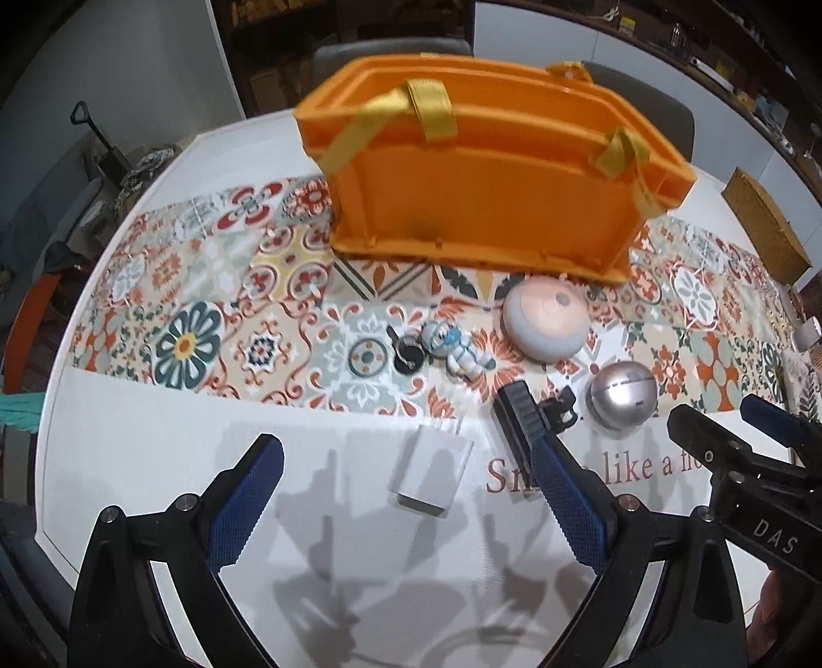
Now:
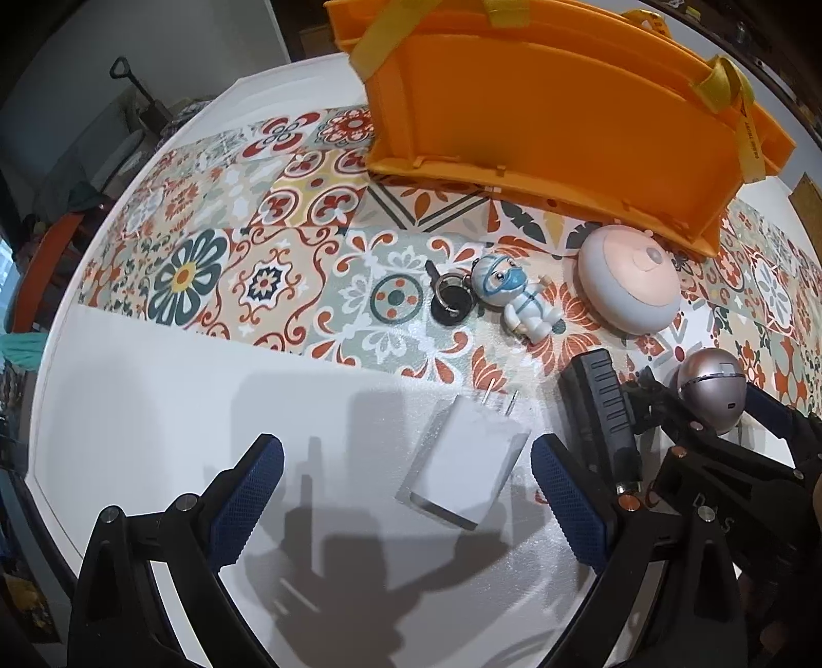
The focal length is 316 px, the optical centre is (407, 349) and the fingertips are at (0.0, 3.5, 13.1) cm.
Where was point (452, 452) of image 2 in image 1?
[421, 463]
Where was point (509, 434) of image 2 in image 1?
[460, 446]
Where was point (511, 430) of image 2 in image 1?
[460, 443]
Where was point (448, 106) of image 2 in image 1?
[394, 198]
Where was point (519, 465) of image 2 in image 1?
[469, 466]
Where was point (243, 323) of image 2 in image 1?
[248, 385]
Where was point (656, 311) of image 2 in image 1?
[566, 342]
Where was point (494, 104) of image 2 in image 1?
[430, 195]
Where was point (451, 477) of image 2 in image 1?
[423, 479]
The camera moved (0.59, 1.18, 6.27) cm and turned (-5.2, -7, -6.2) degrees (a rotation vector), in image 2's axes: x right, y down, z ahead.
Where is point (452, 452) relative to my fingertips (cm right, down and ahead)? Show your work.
Match in image 1: (421, 463)
Lens distortion: too large to triangulate
Estimated depth ≈ 12.5 cm
Right of the camera ≈ 1.9 cm
Down from the camera ≈ 4.2 cm
Offset = (right, down, depth) - fingertips = (1.9, 4.2, 12.5) - (0.0, 3.5, 13.1) = (1.9, 0.7, -0.6) cm
Is that point where the fingertips would close? yes
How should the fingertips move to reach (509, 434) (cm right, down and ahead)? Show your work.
Match in image 1: (460, 446)
Lens distortion: too large to triangulate
Estimated depth ≈ 12.3 cm
Right of the camera ≈ 4.2 cm
Down from the camera ≈ 3.5 cm
Offset = (right, down, depth) - fingertips = (4.2, 3.5, 12.3) - (0.0, 3.5, 13.1) = (4.2, 0.0, -0.8) cm
Is that point where the fingertips would close? maybe
